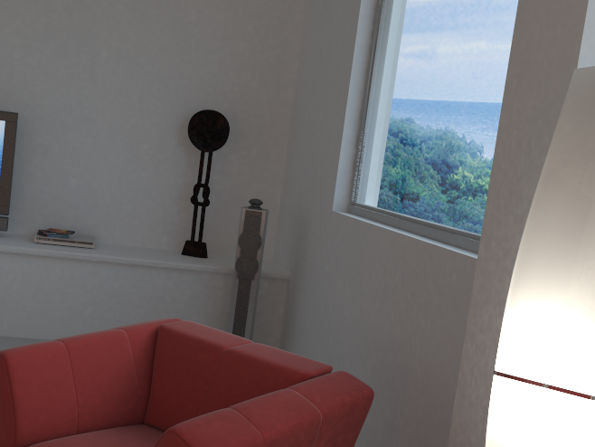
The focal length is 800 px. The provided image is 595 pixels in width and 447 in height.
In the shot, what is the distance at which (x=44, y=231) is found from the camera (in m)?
5.85

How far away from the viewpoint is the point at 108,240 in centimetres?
623

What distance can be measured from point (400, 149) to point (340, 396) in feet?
6.38

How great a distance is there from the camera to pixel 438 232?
147 inches

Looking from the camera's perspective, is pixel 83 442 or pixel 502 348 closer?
pixel 502 348

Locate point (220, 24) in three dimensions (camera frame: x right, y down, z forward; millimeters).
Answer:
(-603, -1543, 6257)

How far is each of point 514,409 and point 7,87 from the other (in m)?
5.06

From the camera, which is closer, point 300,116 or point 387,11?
point 387,11

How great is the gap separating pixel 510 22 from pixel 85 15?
369cm

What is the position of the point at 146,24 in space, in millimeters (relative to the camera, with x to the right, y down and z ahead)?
(-1153, -1518, 6124)

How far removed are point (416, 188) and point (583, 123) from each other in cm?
227

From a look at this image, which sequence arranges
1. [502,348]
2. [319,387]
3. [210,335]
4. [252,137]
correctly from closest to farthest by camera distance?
[502,348], [319,387], [210,335], [252,137]

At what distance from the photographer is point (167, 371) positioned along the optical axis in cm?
318

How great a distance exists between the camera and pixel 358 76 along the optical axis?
5.01 m

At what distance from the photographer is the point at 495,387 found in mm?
1908

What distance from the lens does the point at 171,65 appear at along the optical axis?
6.20 m

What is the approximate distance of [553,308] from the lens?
184cm

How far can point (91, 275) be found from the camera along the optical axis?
5.64 m

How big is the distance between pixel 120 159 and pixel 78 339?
332 centimetres

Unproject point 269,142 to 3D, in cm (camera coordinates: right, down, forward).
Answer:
(-22, -65, 645)

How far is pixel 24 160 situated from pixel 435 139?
3.43m

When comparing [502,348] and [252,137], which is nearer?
[502,348]

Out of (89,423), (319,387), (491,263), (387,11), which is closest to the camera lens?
(491,263)
